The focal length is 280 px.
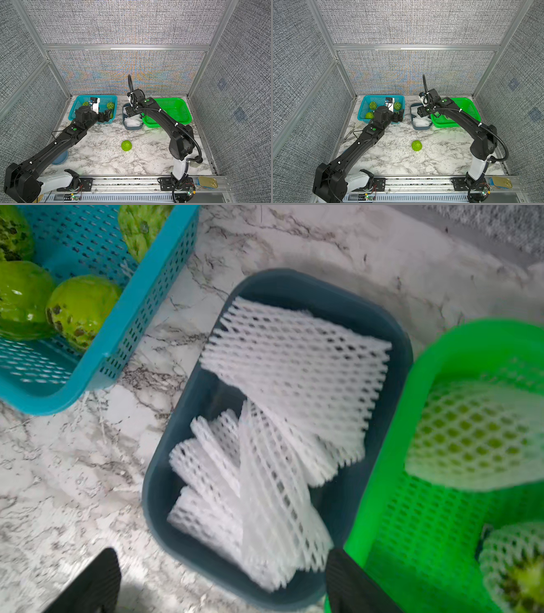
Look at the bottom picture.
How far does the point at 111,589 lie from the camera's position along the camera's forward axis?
82mm

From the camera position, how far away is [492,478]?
0.757 ft

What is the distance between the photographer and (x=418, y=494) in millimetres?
294

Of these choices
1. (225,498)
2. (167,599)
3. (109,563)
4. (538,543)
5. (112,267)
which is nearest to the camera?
(109,563)

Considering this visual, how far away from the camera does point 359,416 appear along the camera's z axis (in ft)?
0.73

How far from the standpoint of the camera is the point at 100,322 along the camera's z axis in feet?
0.71

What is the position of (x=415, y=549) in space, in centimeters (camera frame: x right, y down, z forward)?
(13.1, 12.4, 28.6)

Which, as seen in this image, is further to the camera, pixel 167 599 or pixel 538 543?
pixel 167 599

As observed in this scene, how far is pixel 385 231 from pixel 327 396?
0.785 feet

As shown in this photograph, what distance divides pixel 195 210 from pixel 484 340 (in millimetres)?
224

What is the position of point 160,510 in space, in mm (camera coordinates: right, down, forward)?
(-94, 79, 217)

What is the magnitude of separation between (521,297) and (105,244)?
1.546 ft

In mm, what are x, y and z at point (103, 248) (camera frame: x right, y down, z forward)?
(-191, -170, 285)

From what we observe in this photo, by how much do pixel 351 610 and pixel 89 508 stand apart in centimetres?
28.1

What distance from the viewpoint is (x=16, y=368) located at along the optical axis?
19.2cm

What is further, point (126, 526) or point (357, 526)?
point (126, 526)

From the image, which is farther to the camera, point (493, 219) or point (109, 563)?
point (493, 219)

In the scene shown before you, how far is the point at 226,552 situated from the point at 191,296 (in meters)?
0.25

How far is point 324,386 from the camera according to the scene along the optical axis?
220mm

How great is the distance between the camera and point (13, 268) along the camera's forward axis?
209mm

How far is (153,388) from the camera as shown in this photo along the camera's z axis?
288mm

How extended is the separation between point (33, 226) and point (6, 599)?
37.9 centimetres

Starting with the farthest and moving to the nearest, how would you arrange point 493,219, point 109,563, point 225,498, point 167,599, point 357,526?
point 493,219
point 167,599
point 225,498
point 357,526
point 109,563
